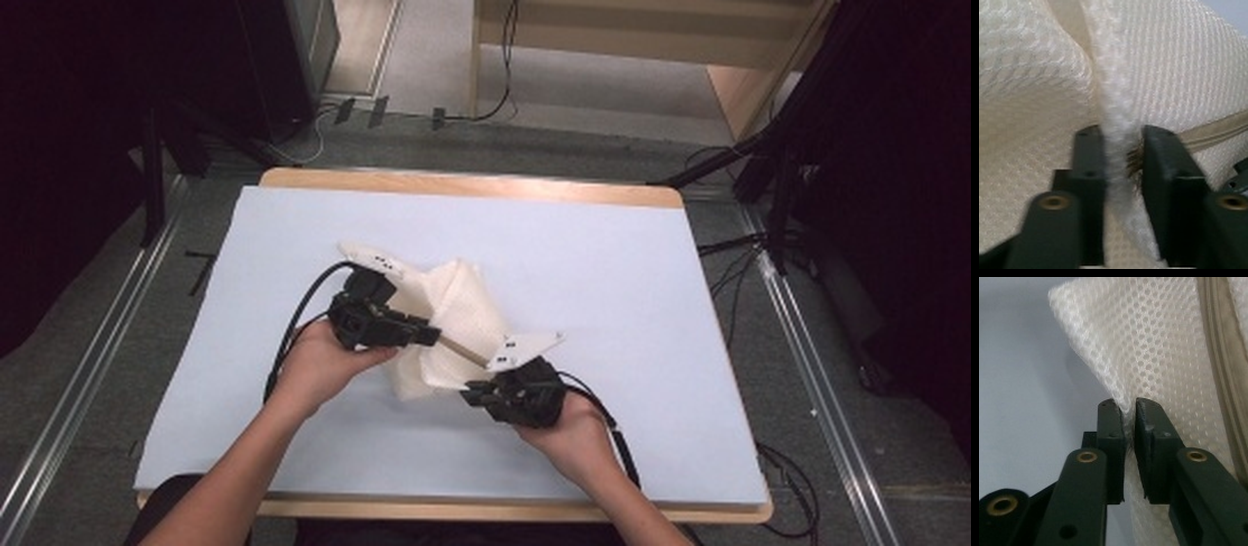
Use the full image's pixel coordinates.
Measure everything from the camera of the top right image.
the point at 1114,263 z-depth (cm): 12.0
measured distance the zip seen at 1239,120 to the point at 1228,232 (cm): 11.4
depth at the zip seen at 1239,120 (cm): 16.6
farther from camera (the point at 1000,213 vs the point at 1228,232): point at 1000,213
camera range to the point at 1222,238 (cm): 6.3
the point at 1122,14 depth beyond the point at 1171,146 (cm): 3.9
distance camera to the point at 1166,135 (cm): 10.9
